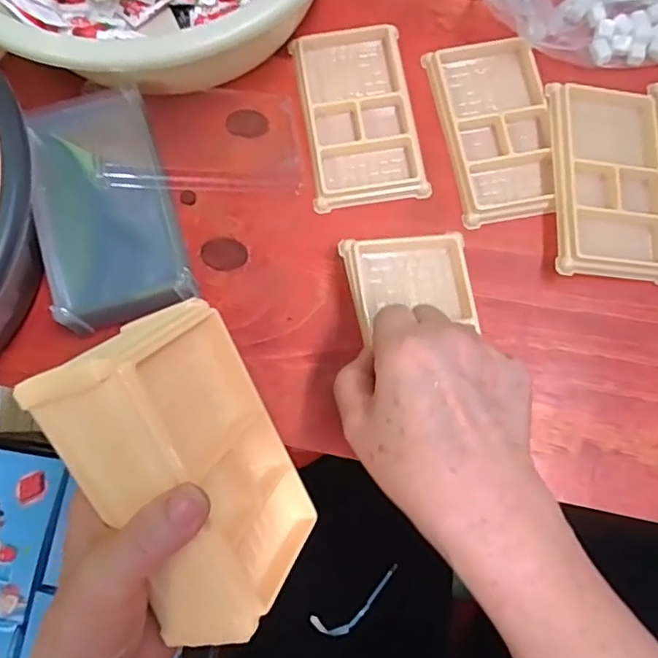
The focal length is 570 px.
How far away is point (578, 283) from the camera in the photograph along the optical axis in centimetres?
38.7

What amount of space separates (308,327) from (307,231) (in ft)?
0.222

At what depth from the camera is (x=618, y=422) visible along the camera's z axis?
1.198 ft

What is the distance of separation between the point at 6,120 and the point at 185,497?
0.231m

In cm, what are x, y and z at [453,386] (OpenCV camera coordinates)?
(5.7, 2.6, 26.2)

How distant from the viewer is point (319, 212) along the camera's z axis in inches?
15.69

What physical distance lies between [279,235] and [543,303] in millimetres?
185

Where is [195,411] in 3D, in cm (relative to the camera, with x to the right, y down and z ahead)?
(-5.9, 3.7, 25.6)

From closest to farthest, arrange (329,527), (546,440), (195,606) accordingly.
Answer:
(195,606) < (546,440) < (329,527)

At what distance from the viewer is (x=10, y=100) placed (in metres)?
0.317

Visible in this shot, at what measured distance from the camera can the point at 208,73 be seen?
40.7 cm

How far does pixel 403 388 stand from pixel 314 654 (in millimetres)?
294

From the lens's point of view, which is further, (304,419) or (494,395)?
(304,419)

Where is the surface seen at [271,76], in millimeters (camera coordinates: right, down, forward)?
(-42, -186, 424)

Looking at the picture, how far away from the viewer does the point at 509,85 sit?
42.1 cm

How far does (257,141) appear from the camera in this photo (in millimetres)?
414

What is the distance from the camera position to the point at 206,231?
0.399 m

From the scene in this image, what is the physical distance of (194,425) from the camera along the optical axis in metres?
0.252

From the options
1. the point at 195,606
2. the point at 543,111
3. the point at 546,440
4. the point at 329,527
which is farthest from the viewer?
the point at 329,527

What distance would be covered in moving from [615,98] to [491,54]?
0.307ft

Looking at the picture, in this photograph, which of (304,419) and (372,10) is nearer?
(304,419)

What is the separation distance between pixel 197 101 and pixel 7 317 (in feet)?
0.656

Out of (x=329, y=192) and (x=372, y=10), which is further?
(x=372, y=10)
